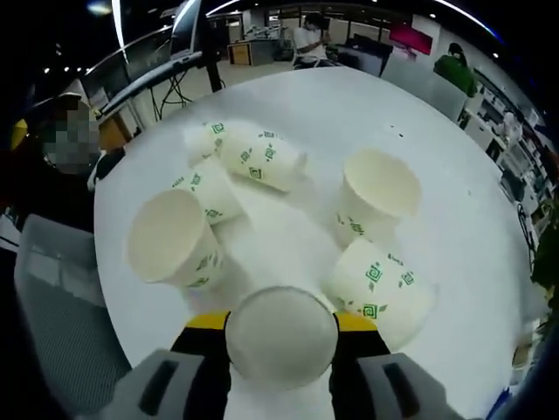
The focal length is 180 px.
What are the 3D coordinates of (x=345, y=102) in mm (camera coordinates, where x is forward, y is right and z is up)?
(376, 168, 312)

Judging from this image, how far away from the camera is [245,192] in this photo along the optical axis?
8.93 inches

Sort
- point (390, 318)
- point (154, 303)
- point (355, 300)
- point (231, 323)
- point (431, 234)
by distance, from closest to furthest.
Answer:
point (231, 323) < point (390, 318) < point (355, 300) < point (154, 303) < point (431, 234)

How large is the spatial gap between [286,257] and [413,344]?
0.176 m

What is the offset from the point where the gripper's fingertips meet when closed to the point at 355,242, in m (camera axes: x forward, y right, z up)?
(0.008, 0.048, 0.041)

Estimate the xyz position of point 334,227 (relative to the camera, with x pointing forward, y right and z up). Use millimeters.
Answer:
(198, 61, -3)

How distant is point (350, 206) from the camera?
141 mm

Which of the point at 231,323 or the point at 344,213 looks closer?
the point at 231,323

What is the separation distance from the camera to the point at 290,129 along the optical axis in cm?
30.0

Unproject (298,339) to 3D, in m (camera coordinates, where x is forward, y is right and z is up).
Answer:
(0.072, 0.008, -0.053)

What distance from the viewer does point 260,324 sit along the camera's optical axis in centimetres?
7.9

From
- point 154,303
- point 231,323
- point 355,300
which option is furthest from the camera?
point 154,303

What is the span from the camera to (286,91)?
410mm

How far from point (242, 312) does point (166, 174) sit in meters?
0.273

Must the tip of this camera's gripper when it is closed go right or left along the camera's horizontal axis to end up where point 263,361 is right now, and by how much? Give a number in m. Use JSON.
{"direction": "left", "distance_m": 0.019}

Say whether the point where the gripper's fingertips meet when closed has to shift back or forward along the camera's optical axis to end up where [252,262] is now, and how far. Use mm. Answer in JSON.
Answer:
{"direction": "forward", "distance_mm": 54}

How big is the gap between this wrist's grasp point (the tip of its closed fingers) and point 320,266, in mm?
59

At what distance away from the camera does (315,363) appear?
0.065m

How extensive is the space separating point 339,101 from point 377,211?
0.411 metres

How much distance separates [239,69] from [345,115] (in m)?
4.341

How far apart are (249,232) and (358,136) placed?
26.3 centimetres

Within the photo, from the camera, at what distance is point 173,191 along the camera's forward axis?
0.404 ft

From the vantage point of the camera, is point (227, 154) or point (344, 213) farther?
point (227, 154)

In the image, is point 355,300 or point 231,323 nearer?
point 231,323

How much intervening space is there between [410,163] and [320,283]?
0.899 ft

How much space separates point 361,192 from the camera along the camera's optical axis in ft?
0.409

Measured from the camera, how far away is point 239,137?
0.618 ft
